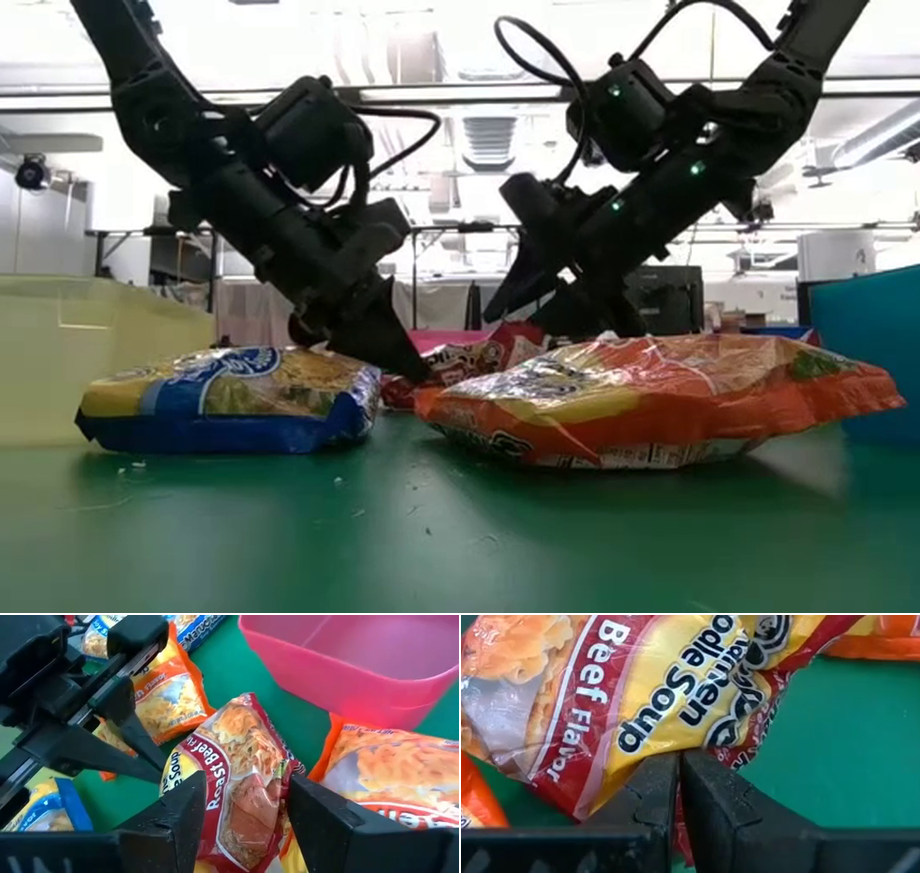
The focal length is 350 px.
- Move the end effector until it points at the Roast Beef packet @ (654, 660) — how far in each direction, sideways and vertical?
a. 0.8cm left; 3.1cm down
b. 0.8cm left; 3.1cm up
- b
